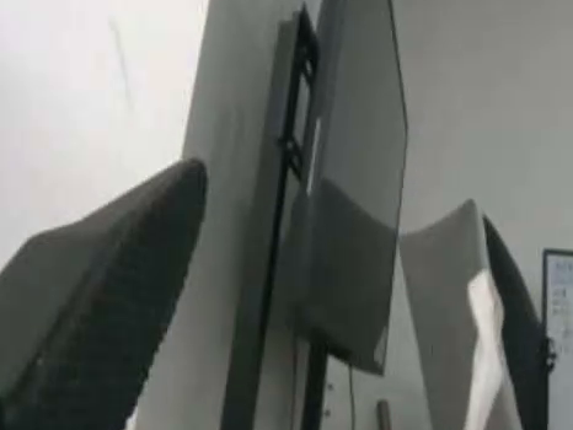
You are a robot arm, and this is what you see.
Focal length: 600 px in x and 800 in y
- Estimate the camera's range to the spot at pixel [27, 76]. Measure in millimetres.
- It's roughly 973 mm from the lens.
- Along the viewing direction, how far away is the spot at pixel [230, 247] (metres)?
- 1.072 m from the camera.
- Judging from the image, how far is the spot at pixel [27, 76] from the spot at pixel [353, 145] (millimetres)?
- It comes to 489 mm.
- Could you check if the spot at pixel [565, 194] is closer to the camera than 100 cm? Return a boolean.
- false
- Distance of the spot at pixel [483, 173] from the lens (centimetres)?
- The depth is 253.6 cm.
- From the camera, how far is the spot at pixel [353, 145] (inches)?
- The spot at pixel [353, 145] sits about 36.1 in away.
